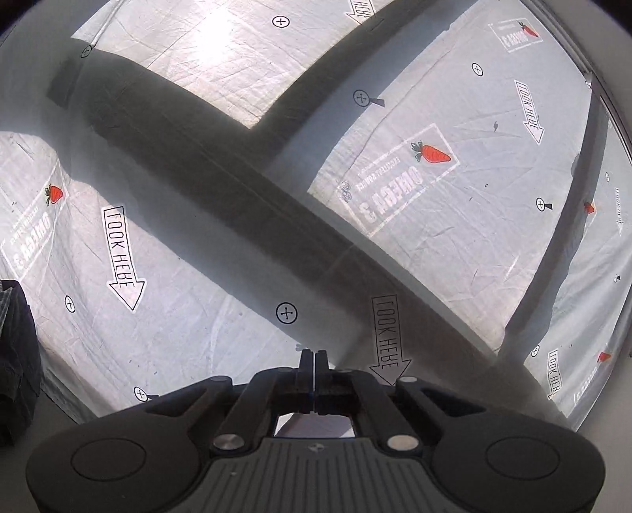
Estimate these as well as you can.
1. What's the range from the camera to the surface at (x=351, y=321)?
It's 0.372 m away.
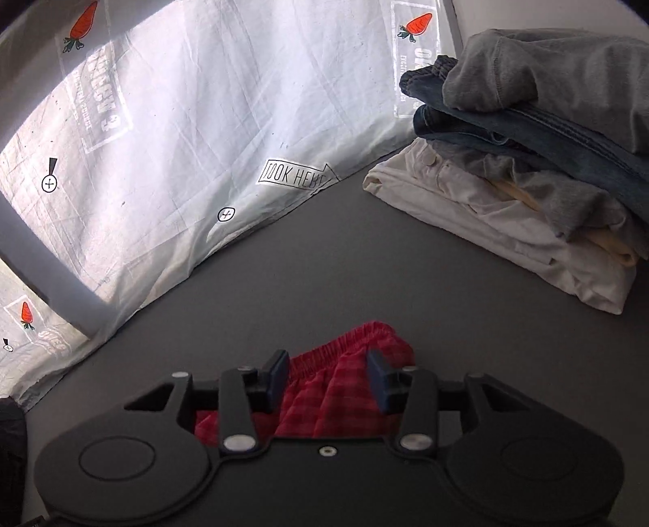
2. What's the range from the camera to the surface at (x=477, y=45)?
It's 0.181 m away.
